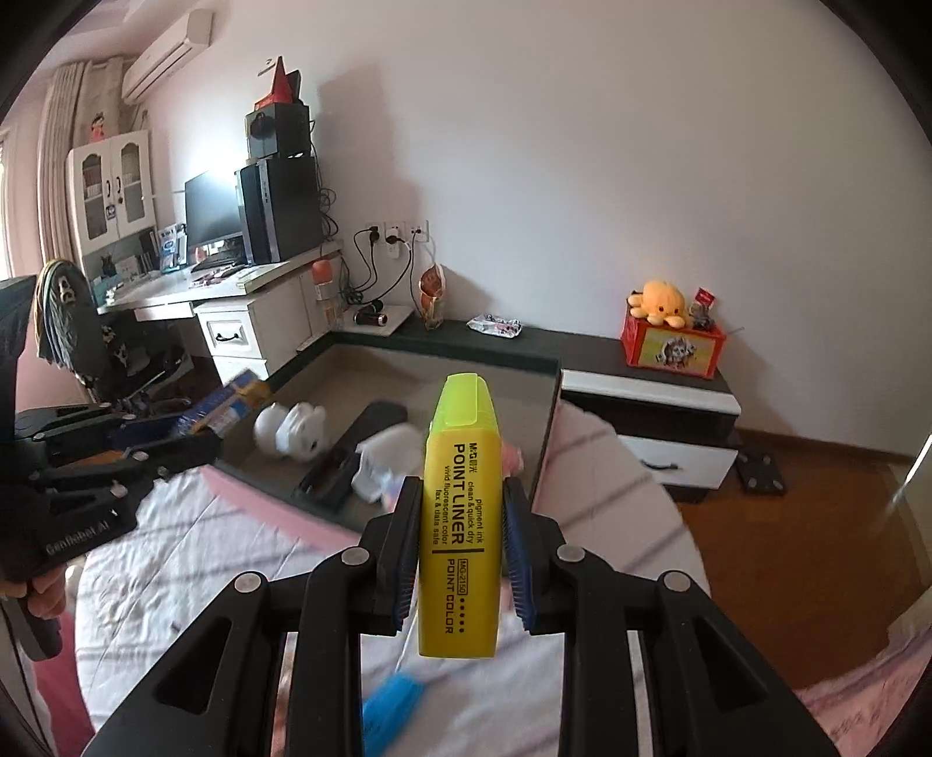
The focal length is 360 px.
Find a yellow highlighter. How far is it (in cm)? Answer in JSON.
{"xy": [461, 513], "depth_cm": 10.2}
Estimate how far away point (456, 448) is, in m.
0.12
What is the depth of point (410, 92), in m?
0.91
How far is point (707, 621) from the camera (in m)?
0.05
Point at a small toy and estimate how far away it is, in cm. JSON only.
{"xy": [662, 303], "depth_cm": 93.6}
